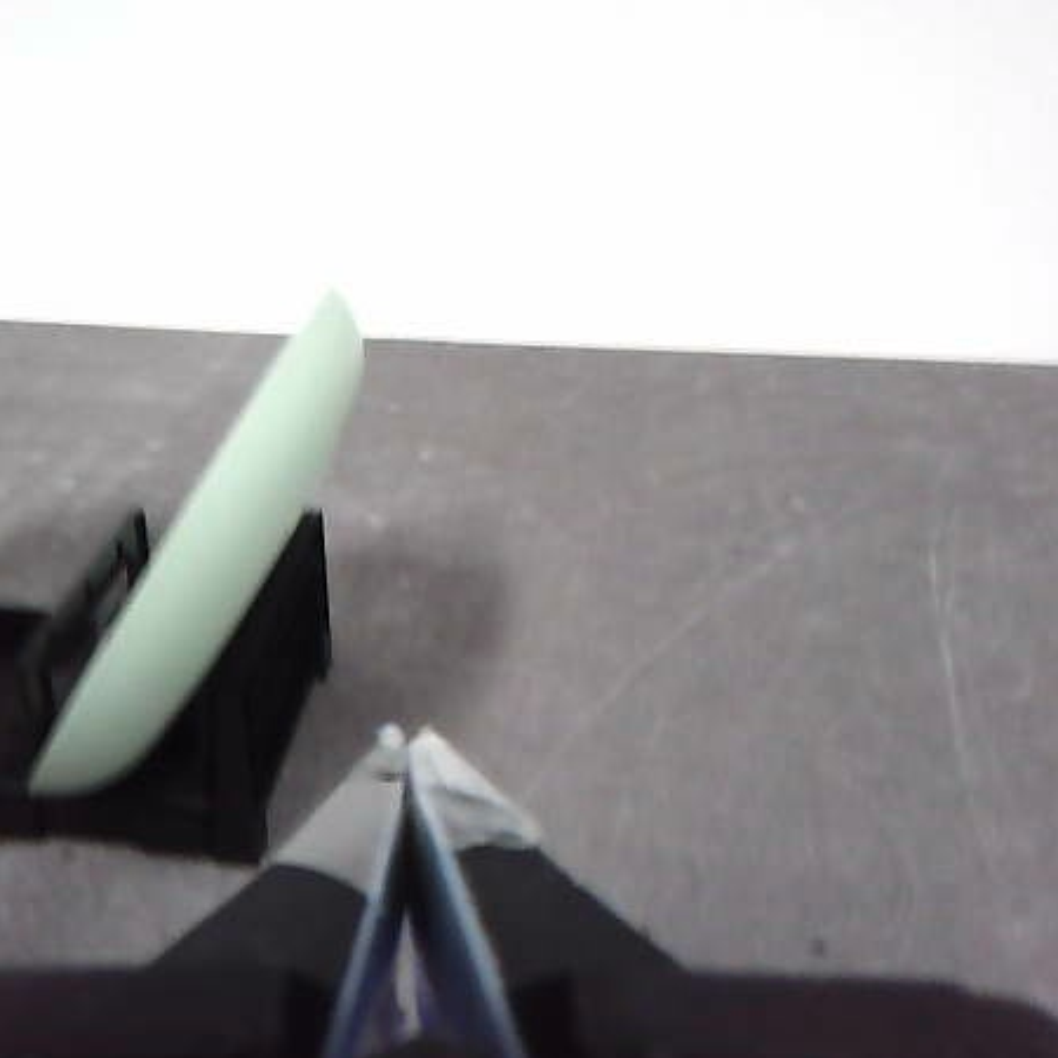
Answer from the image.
The way the rack at (205, 753) must go, vertically in the frame, to land at the green plate at (215, 553) is up.
For the green plate at (215, 553) to be centred across the width of the image, it must move to the right.
To be horizontally centred in the photo, the rack at (205, 753) would need to move right.
